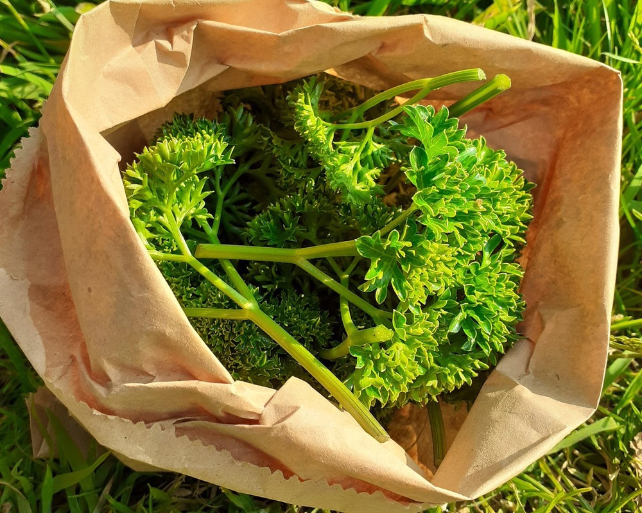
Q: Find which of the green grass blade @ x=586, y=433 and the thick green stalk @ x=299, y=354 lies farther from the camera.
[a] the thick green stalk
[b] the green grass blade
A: [b] the green grass blade
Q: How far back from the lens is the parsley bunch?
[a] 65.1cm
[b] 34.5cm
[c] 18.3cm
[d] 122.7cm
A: [b] 34.5cm
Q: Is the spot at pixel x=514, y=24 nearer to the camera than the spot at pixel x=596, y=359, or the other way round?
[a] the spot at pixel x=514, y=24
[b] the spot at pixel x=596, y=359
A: [b] the spot at pixel x=596, y=359
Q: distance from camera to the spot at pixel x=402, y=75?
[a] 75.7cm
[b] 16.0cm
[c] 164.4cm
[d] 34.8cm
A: [d] 34.8cm
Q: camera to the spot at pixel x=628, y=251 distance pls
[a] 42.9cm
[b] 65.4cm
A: [a] 42.9cm
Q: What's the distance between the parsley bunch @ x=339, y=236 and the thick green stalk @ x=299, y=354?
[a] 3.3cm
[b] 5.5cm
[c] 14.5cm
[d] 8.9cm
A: [b] 5.5cm
